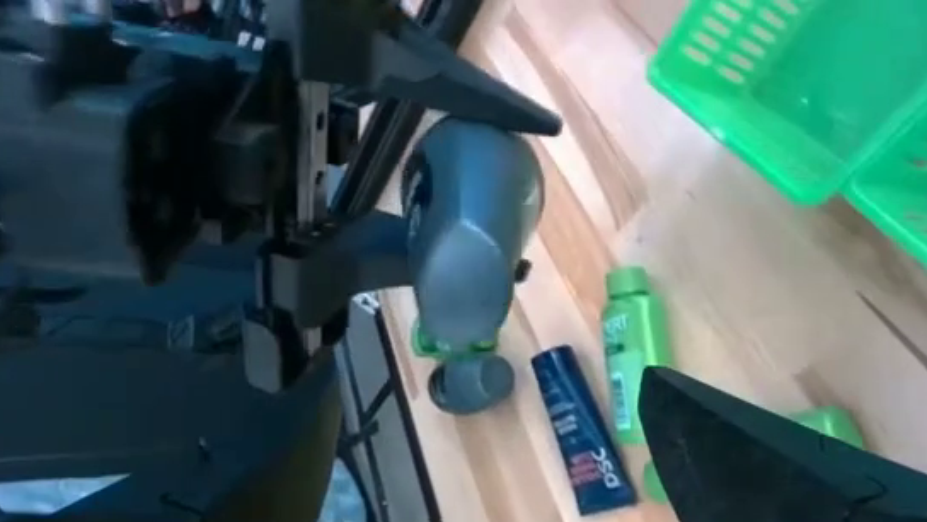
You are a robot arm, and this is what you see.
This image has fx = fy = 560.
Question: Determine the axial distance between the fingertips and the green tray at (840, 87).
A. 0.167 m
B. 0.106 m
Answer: A.

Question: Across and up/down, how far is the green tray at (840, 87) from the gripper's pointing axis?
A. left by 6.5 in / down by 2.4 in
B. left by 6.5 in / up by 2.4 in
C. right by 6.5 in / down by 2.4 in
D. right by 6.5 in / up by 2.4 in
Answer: D.

